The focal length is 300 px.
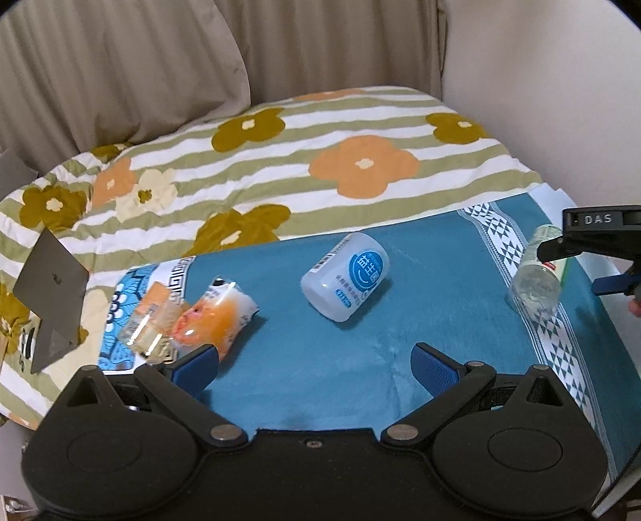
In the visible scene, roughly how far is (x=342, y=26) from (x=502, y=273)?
1.24m

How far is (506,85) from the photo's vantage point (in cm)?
71.1

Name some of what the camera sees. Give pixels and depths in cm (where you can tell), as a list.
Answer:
- flowered striped blanket [281,160]: 80.1 cm
- wall [561,80]
- blue label [366,270]: 27.3 cm
- clear orange cup [150,317]
- grey laptop-like stand [50,297]
- teal cloth [441,289]: 31.1 cm

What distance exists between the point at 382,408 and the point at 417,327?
0.09 m

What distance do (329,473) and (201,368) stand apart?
0.290 ft

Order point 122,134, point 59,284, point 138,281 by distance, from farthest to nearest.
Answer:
point 122,134
point 59,284
point 138,281

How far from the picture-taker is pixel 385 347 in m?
0.28

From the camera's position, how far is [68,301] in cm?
55.7

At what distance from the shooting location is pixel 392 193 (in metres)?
0.68

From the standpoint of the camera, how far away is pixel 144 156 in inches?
37.07

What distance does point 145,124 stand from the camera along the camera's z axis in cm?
111.8

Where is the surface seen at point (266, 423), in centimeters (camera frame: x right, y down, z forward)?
(-4.5, 13.5, 25.4)

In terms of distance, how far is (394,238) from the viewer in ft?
1.18

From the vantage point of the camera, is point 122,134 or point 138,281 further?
point 122,134

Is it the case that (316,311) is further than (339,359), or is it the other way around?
(316,311)

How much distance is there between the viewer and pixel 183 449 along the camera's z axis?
52 mm

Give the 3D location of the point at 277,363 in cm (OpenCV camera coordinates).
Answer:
(-3.7, 8.4, 28.8)

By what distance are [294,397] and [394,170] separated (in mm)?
640
